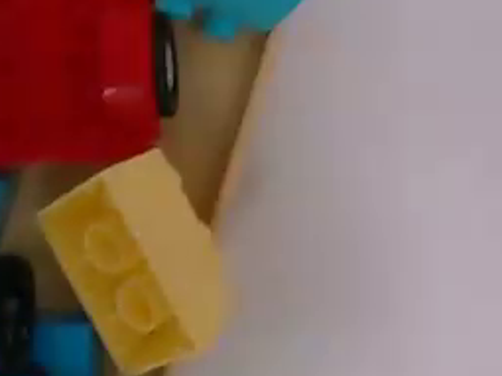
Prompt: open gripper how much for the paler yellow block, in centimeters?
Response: Around 3.8 cm across.

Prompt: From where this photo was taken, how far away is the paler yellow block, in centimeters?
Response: About 18.7 cm from the camera.

